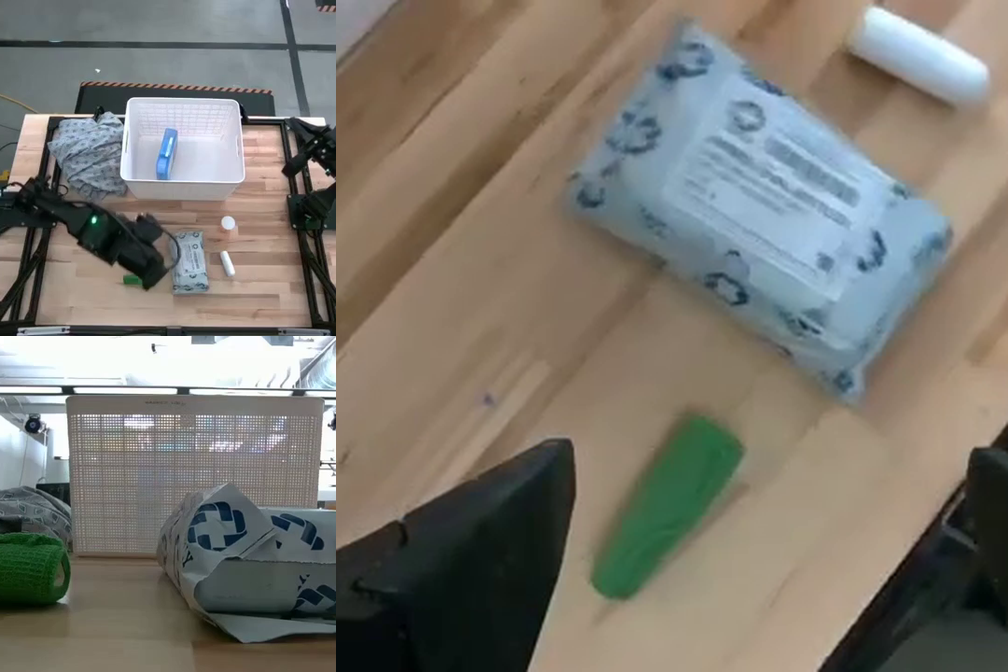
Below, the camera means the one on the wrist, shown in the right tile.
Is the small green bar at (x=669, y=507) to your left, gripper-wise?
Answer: yes
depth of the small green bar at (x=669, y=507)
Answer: Depth: 0.335 meters.
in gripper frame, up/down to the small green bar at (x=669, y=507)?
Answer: Approximately 0.128 meters down.
